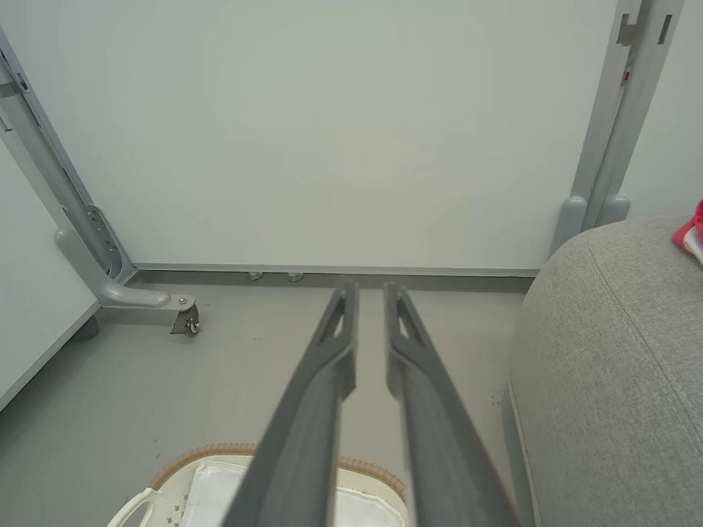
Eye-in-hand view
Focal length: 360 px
Prompt: Farther one, pixel <605, 372> or pixel <137, 130>?
Response: Pixel <137, 130>.

Prompt: how far away is pixel <227, 380> from the camera in this shot
Response: 64.2 cm.

Prompt: What's the depth to pixel <556, 173>?
Response: 60.3 cm.

Prompt: please estimate depth for pixel <269, 181>
Response: 70.8 cm.

